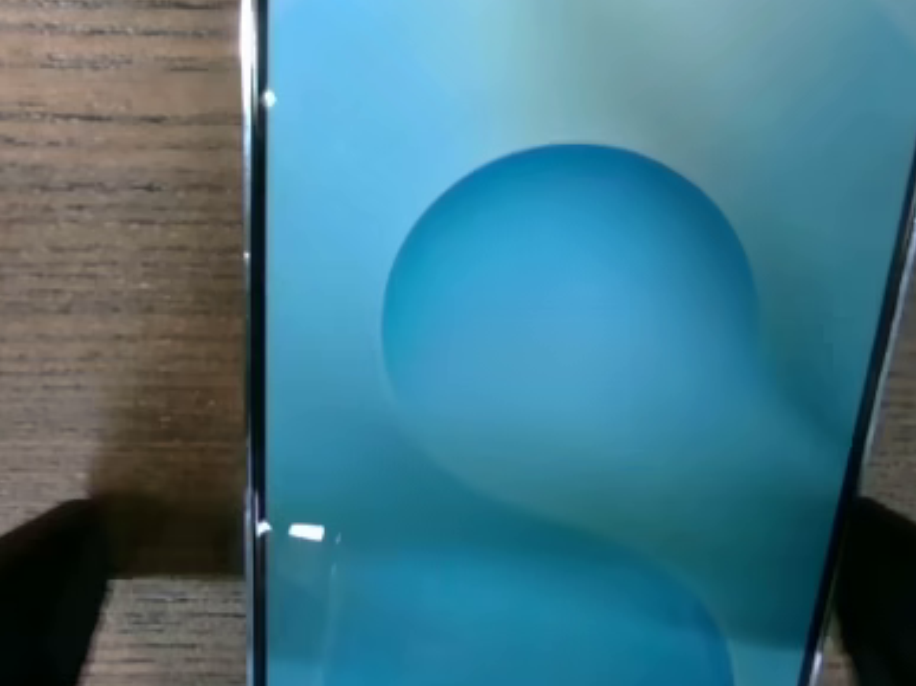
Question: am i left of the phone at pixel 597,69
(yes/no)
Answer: yes

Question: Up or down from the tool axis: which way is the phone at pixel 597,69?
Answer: up

